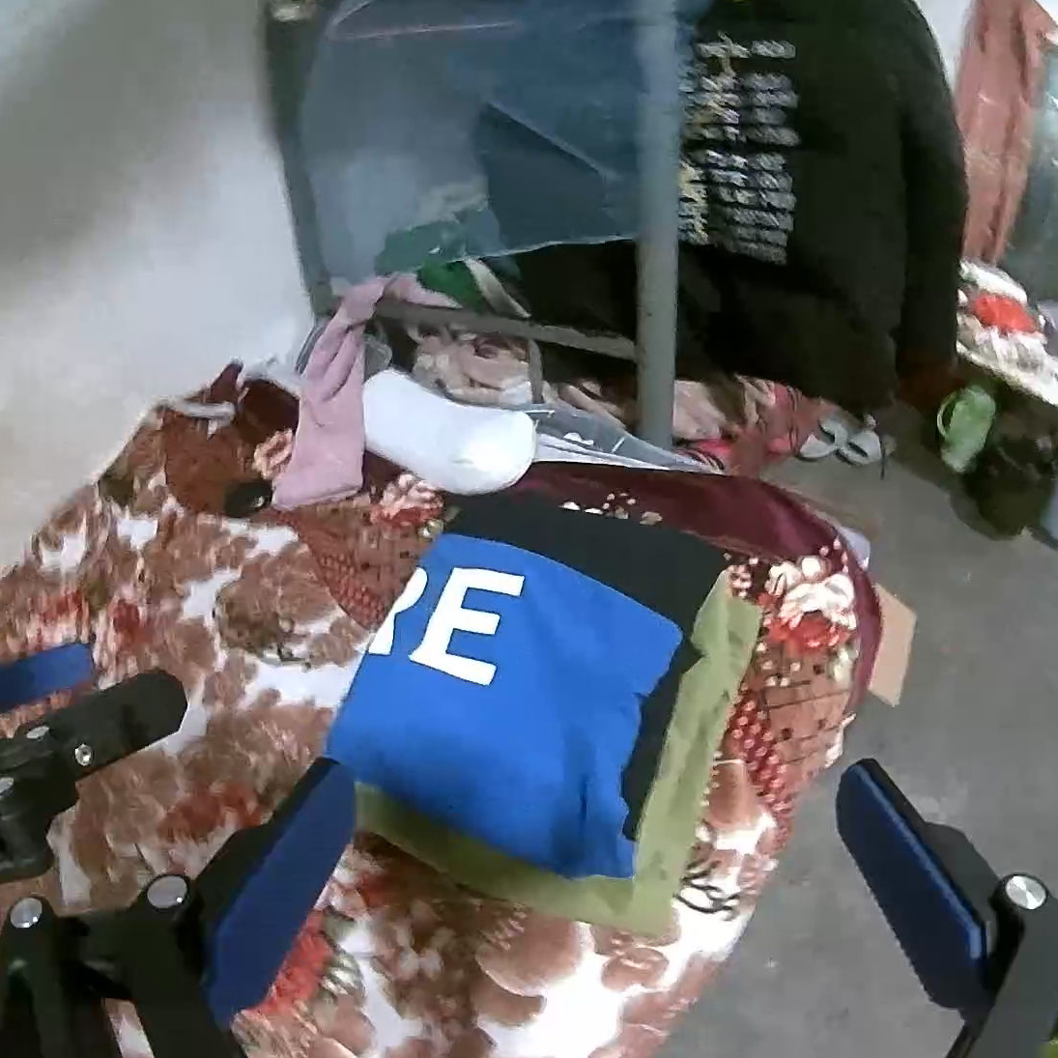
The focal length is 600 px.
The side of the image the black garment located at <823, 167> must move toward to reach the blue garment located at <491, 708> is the left.
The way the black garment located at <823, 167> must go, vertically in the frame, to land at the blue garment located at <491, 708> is down.
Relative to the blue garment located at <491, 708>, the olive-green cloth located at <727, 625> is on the right in the image.
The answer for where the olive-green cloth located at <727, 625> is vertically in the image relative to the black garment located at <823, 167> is down.
